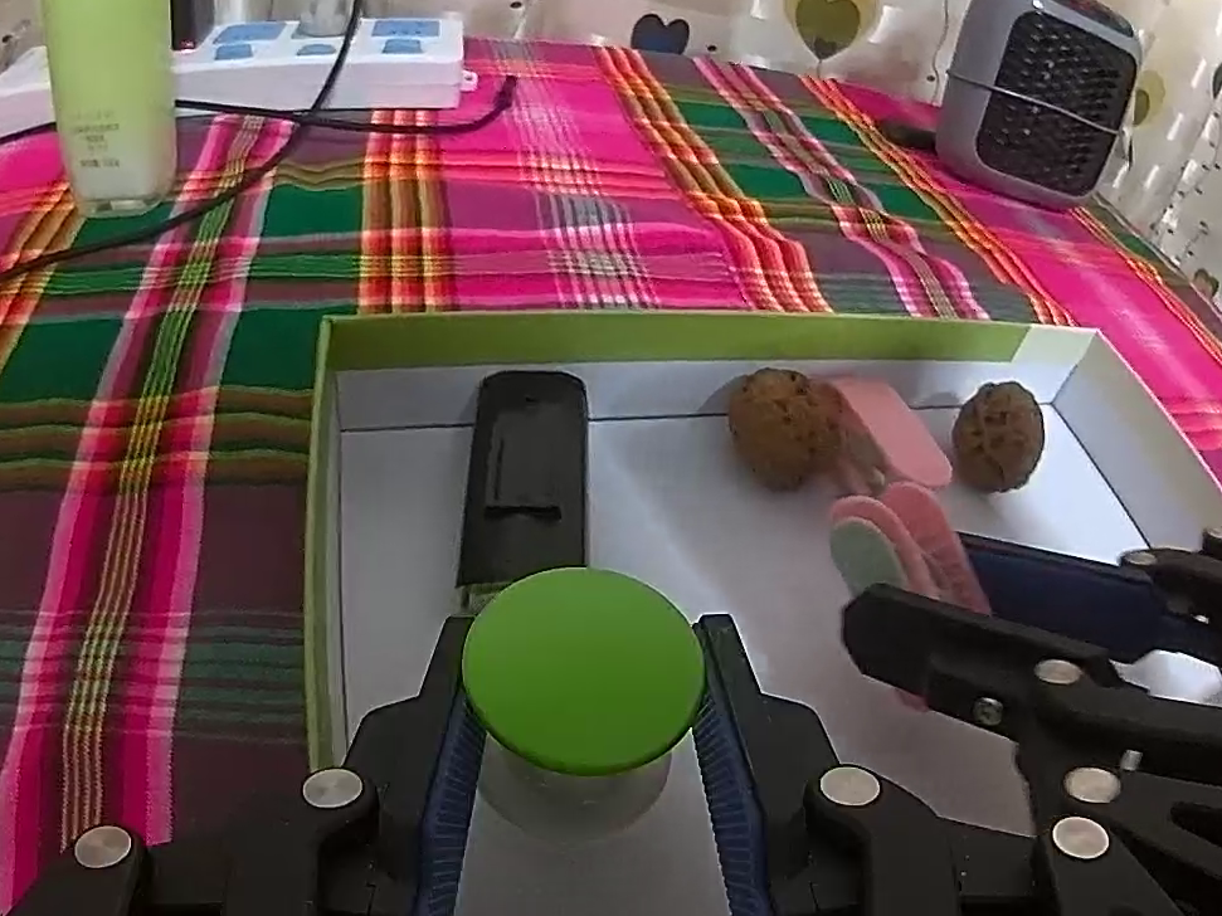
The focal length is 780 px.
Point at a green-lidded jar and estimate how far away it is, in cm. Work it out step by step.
Position in the image: (583, 668)
Opposite edges: (470, 702), (697, 702)
Span in the image = 697 - 470 = 227 px
True span ≈ 3.0 cm
Depth = focal length × true span / span in the image = 780 × 3.0 / 227 = 10.3 cm
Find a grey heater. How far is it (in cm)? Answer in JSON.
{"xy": [1043, 67], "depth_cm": 32.9}
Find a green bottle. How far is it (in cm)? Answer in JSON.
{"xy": [107, 22], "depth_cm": 19.3}
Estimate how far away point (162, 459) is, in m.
0.170
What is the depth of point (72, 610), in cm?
13.9
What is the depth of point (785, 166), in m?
0.349
